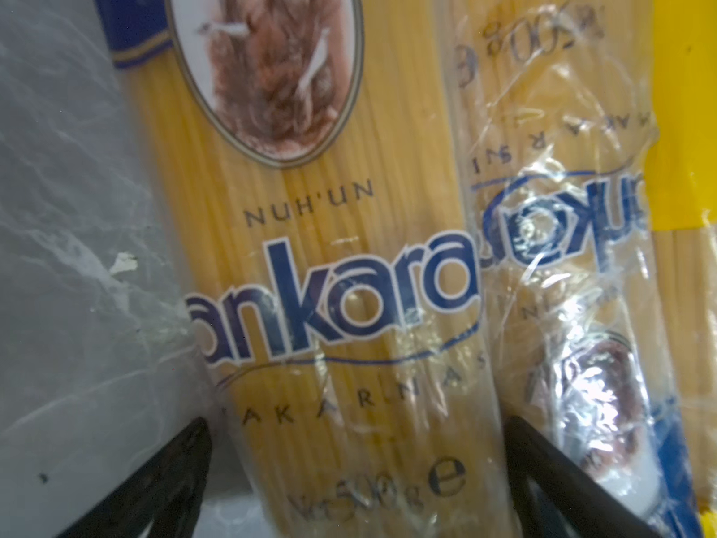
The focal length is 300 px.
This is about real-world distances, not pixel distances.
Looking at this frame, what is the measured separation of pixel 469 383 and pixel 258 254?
56 mm

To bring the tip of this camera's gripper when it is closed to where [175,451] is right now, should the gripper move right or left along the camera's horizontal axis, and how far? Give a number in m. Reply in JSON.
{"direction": "left", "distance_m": 0.046}

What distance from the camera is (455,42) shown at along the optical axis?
0.254 feet

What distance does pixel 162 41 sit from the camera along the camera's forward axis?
0.197 ft

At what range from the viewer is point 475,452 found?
0.07 m

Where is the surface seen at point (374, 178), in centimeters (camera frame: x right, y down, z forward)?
(0.3, -1.8, 6.4)

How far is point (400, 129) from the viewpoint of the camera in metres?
0.06

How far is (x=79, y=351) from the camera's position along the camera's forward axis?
91mm

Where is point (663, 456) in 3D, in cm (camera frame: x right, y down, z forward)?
(9.0, 5.2, 9.0)

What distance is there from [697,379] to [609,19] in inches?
4.36

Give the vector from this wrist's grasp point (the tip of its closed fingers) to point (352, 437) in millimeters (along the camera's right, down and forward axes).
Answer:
(-1, -13, -25)

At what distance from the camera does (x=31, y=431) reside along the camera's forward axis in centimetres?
9.1

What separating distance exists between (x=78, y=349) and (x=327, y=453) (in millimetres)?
81

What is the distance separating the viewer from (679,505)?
0.09 metres

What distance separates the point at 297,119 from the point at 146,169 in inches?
2.28

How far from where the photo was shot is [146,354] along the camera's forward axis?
94 mm

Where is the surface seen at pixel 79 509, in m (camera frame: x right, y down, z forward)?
(-0.087, 0.070, 0.095)

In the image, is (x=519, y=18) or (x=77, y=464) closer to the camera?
(x=519, y=18)

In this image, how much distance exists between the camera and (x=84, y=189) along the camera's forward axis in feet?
0.29

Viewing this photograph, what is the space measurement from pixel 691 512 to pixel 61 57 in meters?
0.22

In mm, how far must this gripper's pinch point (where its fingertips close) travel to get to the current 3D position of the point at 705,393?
120

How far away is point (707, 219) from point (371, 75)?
4.37 inches

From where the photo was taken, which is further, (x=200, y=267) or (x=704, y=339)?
(x=704, y=339)
